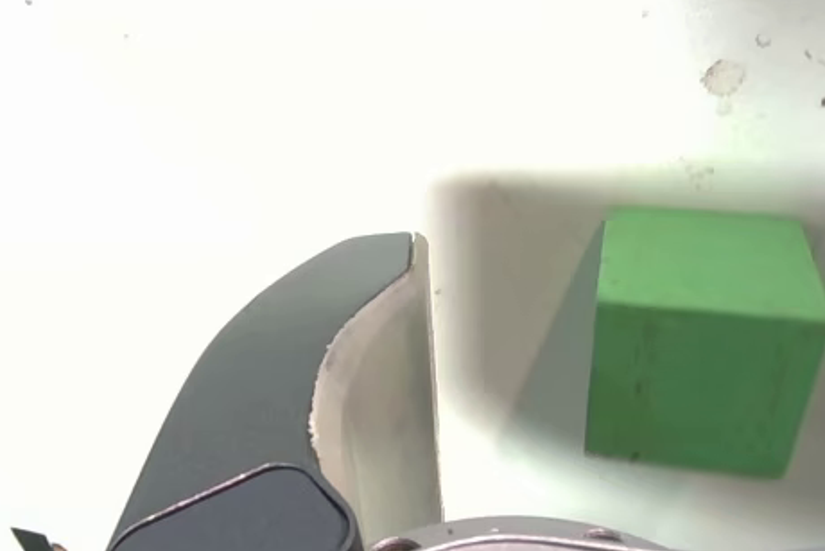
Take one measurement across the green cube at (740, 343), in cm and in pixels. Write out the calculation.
True size ≈ 3.7 cm
Edge pixels: (597, 328), (821, 352)
Size in the image = √((821 − 597)² + (352 − 328)²) = 225 px
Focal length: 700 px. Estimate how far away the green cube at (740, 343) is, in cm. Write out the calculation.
Distance from the camera = focal length × true size / size in the image = 700 × 3.7 / 225 = 11.5 cm
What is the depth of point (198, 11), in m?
0.16
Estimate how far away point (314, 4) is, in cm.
15.0
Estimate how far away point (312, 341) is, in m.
0.09
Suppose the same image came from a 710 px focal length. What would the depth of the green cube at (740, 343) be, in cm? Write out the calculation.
Distance from the camera = focal length × true size / size in the image = 710 × 3.7 / 225 = 11.7 cm
